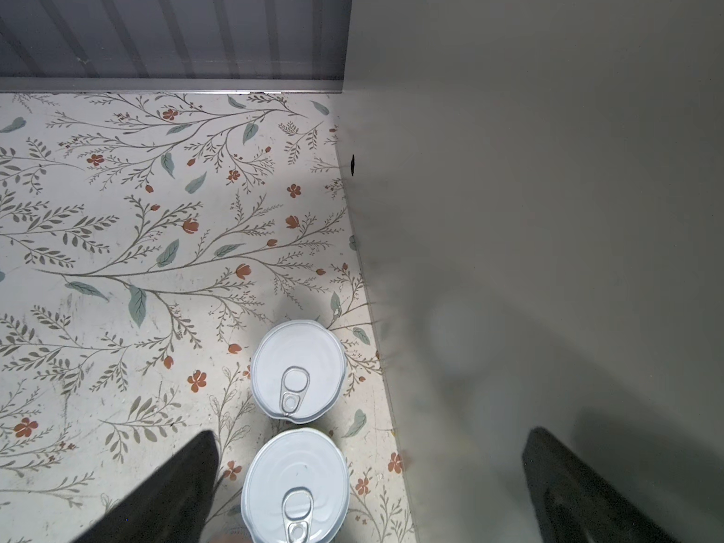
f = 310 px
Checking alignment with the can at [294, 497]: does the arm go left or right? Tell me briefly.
Should be left.
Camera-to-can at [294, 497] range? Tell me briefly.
Around 222 millimeters.
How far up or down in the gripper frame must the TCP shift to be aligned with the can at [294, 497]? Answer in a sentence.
Offset is 147 millimeters down.
